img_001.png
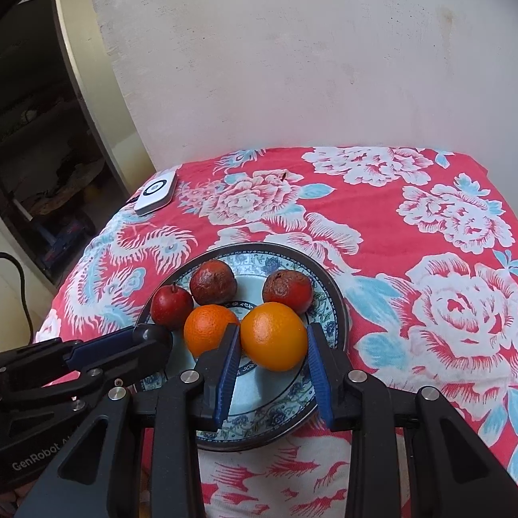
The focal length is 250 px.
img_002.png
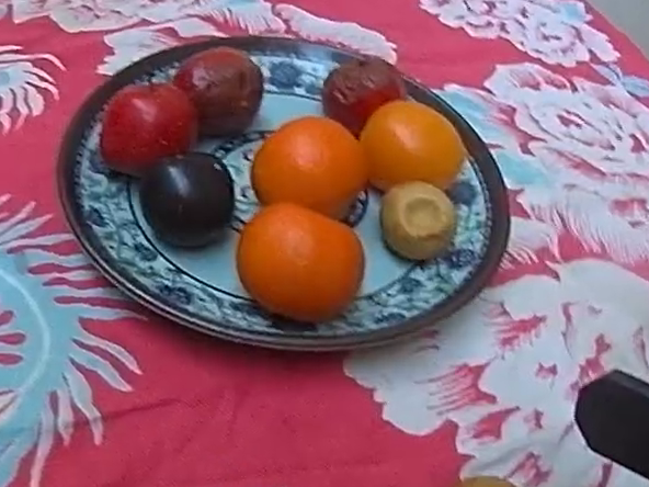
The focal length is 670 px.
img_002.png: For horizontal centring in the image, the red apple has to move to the right.
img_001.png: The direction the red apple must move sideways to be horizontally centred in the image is right.
